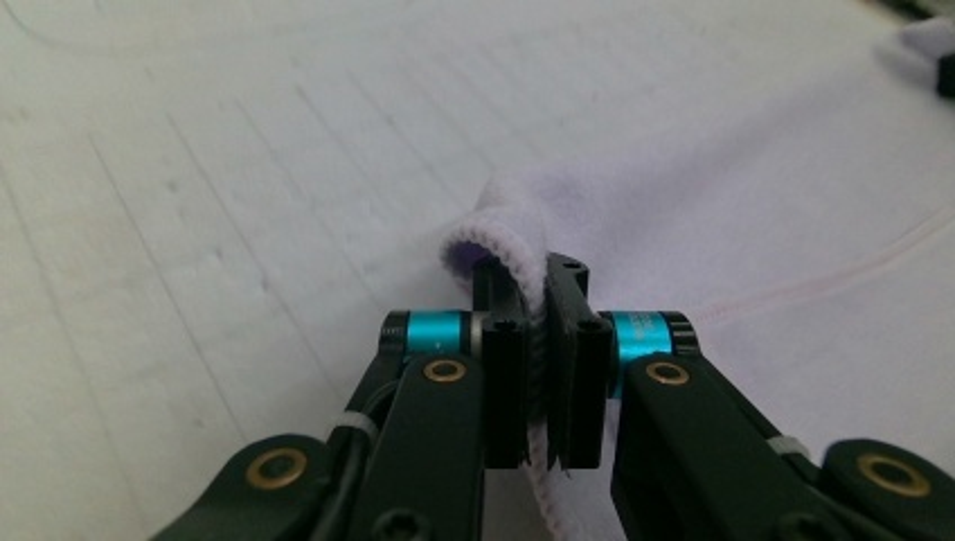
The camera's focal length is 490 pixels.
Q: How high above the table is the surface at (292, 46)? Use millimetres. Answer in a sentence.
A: Measured up from the table, the surface at (292, 46) is at 0 millimeters.
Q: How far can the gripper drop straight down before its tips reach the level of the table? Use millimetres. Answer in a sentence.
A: The fingertips are 17 millimeters off the table.
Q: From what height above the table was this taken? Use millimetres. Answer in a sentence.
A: The camera is 109 millimeters above the table.
